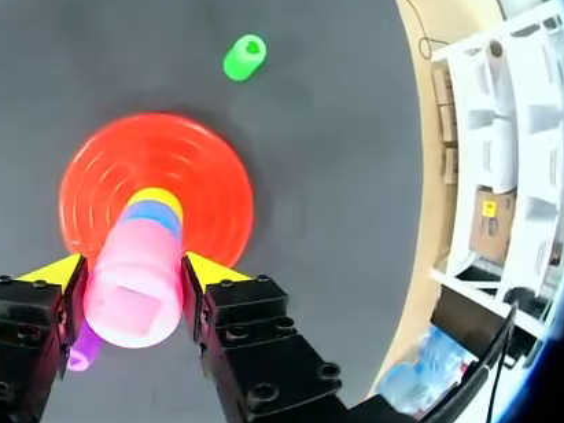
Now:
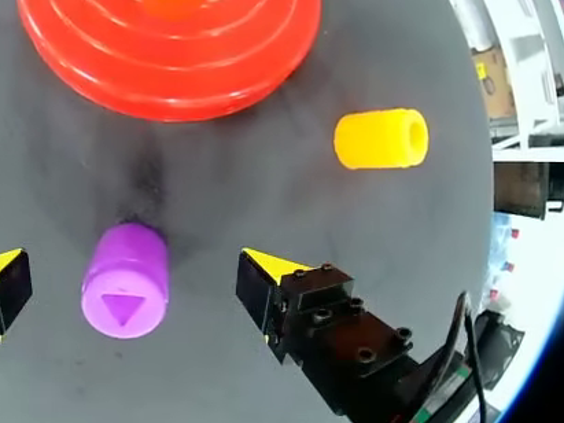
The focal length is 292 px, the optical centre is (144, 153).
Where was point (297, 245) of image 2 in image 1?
[174, 358]
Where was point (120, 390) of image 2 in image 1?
[69, 383]
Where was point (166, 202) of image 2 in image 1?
hidden
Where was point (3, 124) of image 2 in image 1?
[46, 259]
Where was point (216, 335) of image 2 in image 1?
[122, 377]
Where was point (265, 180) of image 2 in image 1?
hidden
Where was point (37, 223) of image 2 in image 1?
hidden
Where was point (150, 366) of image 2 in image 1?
[87, 378]
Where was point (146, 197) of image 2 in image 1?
hidden
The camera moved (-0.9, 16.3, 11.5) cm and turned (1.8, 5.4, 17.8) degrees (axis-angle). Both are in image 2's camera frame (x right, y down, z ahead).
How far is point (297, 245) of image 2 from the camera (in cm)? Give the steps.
In image 1: (174, 358)
Lens distortion: too large to triangulate
Estimated depth ≈ 14.1 cm
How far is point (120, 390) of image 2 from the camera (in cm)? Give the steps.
In image 1: (69, 383)
Lens distortion: too large to triangulate
Estimated depth ≈ 14.4 cm
